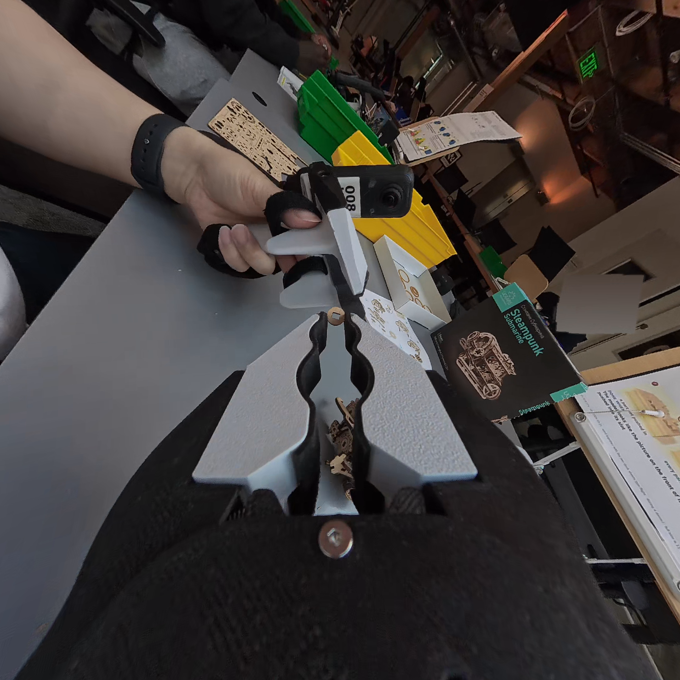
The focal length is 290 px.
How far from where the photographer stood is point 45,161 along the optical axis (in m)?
0.318

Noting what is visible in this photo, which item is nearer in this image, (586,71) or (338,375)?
(338,375)

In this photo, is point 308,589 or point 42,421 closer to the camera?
point 308,589

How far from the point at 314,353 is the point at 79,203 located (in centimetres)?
40.2

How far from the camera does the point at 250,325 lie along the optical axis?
267mm

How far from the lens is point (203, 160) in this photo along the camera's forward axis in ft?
0.772

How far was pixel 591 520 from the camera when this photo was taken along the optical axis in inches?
42.09

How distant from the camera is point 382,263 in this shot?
0.571m

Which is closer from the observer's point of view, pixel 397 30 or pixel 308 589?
pixel 308 589

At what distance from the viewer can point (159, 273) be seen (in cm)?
23.0

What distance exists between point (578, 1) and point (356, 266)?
5.935m

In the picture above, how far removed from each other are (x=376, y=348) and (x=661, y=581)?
0.488 metres

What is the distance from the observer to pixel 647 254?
3801 millimetres

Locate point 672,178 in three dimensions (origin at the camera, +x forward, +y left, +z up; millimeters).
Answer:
(4025, -4694, 2281)

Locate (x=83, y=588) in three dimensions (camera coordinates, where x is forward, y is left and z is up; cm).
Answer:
(4.8, 4.3, -4.1)

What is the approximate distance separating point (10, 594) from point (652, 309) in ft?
17.545

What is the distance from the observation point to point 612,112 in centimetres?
436.2
